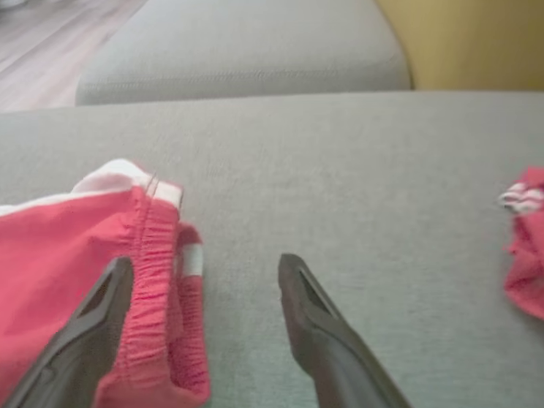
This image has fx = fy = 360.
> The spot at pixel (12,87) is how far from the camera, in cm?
That's 145.2 cm.
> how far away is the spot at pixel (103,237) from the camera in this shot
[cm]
Around 15.0 cm.
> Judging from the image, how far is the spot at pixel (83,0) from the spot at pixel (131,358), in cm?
Looks like 328.9 cm.
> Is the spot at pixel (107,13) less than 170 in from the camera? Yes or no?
yes
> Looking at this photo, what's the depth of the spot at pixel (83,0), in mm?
Roughly 2638 mm.
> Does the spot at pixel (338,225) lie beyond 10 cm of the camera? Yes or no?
yes
